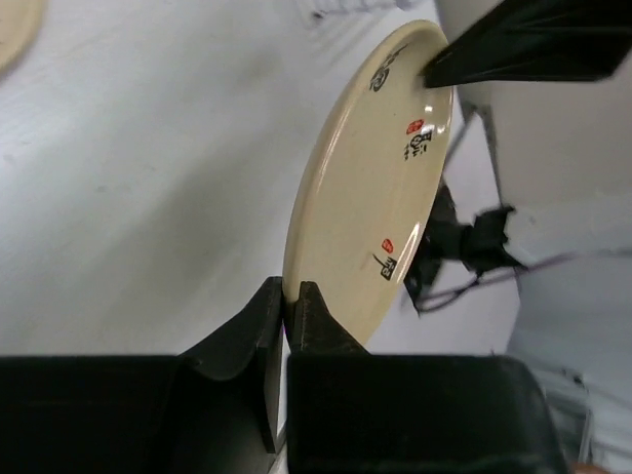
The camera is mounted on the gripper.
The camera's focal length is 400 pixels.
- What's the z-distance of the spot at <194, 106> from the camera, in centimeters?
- 33 centimeters
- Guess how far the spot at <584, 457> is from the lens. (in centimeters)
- 252 centimeters
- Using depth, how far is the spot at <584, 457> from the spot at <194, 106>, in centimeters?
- 320 centimeters
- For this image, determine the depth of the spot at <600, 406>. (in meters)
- 2.36 meters
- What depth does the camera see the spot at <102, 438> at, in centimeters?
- 3 centimeters
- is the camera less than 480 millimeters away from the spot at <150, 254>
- Yep
